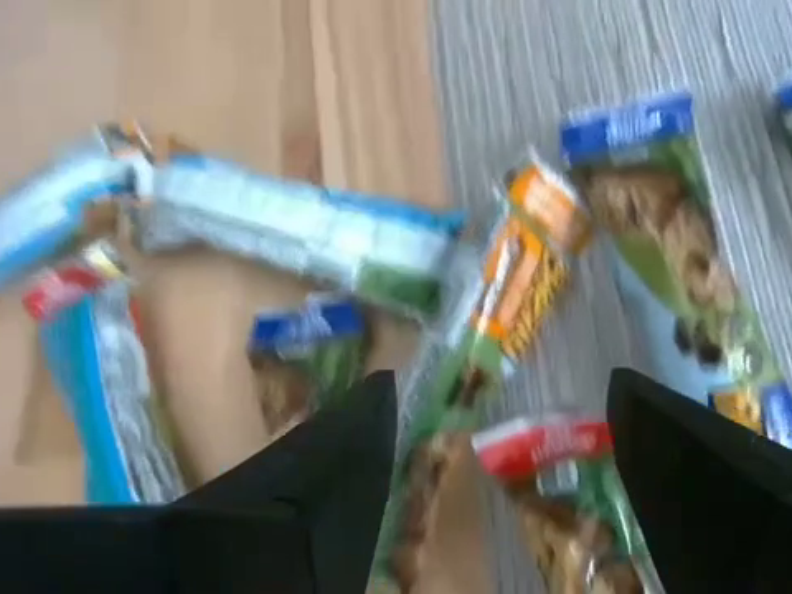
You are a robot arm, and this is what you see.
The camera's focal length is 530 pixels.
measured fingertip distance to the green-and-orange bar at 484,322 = 1.6 inches.
